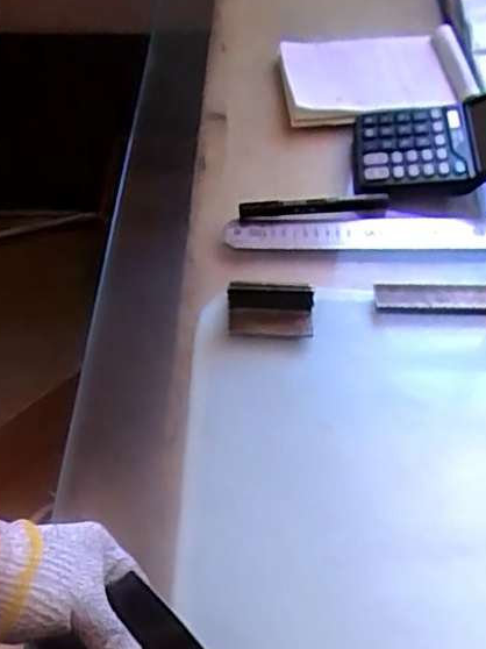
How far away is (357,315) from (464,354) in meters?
0.097

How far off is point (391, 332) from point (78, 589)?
0.349 meters

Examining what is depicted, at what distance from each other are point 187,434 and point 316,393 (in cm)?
10.7

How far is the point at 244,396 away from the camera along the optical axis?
0.546 metres

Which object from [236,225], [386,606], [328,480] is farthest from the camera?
[236,225]

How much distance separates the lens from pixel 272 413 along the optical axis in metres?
0.532

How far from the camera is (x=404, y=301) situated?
1.988 feet

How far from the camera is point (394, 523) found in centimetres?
48.1

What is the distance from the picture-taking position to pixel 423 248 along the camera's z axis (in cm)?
67.5

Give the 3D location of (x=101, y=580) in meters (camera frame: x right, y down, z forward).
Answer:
(-0.079, 0.144, 0.380)

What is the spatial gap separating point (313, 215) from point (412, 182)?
0.110 metres

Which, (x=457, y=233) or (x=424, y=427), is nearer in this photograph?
(x=424, y=427)

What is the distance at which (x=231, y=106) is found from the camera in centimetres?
85.9

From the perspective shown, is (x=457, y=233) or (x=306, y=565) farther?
(x=457, y=233)

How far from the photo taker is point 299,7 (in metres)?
1.022

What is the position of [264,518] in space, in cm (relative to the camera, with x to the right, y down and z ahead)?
(1.5, 13.6, 47.5)

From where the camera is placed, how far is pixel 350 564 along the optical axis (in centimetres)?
45.9

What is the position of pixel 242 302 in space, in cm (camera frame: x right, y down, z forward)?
(0.0, -1.8, 59.1)

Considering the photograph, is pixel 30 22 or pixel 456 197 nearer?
pixel 456 197

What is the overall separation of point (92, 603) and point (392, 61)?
784 mm

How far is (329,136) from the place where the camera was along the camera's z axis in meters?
0.795

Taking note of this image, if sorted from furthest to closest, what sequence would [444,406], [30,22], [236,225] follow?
[30,22] > [236,225] > [444,406]

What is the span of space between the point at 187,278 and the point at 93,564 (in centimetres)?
30.9
